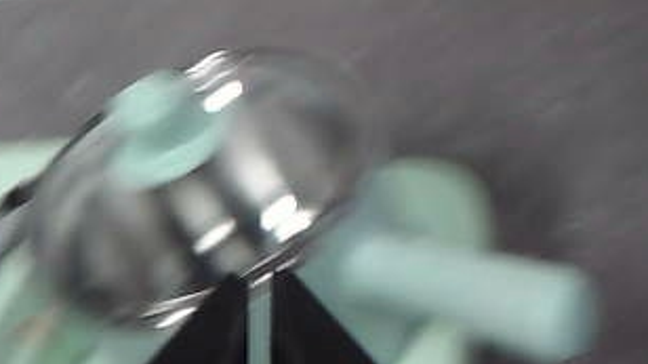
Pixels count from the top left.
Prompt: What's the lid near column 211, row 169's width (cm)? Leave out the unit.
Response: 9.0

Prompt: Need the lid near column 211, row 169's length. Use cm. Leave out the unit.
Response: 15.2

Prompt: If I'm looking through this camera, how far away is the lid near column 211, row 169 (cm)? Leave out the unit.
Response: 37.7

